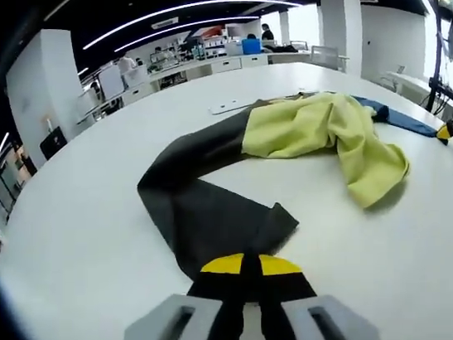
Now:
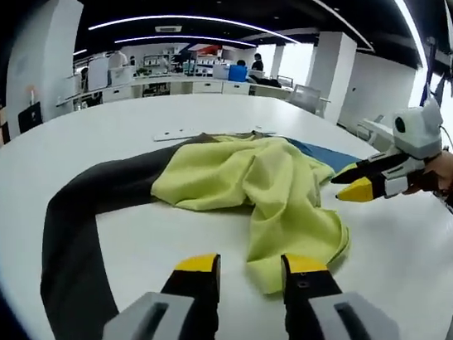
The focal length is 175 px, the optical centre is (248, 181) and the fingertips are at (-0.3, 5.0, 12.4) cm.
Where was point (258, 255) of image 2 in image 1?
[354, 178]
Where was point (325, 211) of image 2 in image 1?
[386, 144]
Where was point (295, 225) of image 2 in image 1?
[371, 154]
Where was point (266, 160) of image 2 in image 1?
[338, 105]
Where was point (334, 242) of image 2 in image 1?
[401, 165]
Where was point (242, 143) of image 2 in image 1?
[299, 101]
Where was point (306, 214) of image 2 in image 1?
[376, 145]
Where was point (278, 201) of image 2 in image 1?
[358, 135]
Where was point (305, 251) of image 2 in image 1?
[382, 173]
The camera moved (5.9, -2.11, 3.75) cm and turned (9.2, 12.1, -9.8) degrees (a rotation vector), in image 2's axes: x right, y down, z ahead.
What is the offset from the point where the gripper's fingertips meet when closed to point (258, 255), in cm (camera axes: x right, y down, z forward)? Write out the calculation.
Same point in image 1: (354, 178)
Lens distortion: too large to triangulate
Depth by eye ≈ 13.2 cm
Right of the camera ≈ 0.8 cm
Down from the camera ≈ 6.0 cm
Offset = (right, down, depth) − fingertips = (0.8, 6.0, 13.2) − (-0.3, 5.0, 12.4) = (1.1, 1.0, 0.8) cm
If I closed now, would that point be between the fingertips? maybe
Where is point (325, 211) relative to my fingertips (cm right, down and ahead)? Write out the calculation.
Same point in image 1: (386, 144)
Lens distortion: too large to triangulate
Depth by eye ≈ 16.2 cm
Right of the camera ≈ 7.7 cm
Down from the camera ≈ 3.0 cm
Offset = (right, down, depth) − fingertips = (7.7, 3.0, 16.2) − (-0.3, 5.0, 12.4) = (8.0, -2.0, 3.8) cm
If I closed now, would that point be between the fingertips? no
